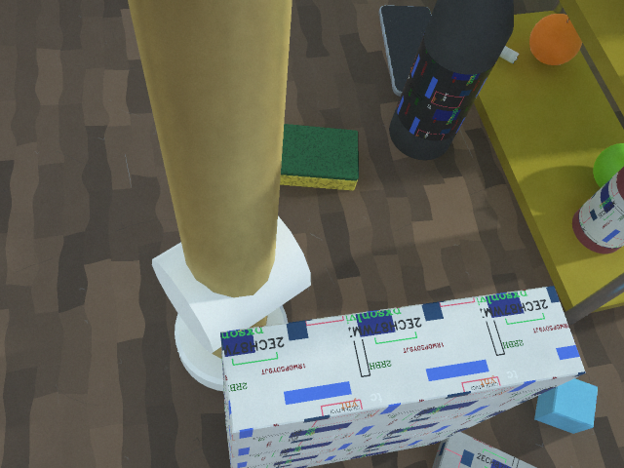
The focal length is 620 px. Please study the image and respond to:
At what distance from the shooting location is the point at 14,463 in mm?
532

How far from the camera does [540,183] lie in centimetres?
70.6

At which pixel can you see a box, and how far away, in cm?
(388, 376), 31.5 cm

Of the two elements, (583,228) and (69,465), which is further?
(583,228)

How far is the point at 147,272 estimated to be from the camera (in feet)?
2.04

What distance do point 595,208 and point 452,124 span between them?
17.2 cm

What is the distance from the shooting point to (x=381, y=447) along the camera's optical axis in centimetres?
50.7

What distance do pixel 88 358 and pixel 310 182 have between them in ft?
0.94

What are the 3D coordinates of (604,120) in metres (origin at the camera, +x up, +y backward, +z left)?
(0.140, -0.760, -0.361)

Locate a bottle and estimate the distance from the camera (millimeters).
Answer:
(621, 208), 606 millimeters

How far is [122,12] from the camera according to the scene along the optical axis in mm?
768

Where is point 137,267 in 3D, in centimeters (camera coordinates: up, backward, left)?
(-3.4, -62.3, 17.6)

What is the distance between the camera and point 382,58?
784 millimetres

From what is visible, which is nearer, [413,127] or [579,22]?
[579,22]

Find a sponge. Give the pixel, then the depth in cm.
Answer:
(320, 157), 67.3 cm

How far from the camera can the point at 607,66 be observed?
533 mm

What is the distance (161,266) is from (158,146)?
11.93 inches

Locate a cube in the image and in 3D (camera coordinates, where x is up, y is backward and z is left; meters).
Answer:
(568, 407), at (-0.160, -0.569, -0.238)

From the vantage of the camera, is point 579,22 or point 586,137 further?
point 586,137

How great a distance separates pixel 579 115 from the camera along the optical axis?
29.86 inches

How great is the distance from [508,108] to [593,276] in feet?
0.74
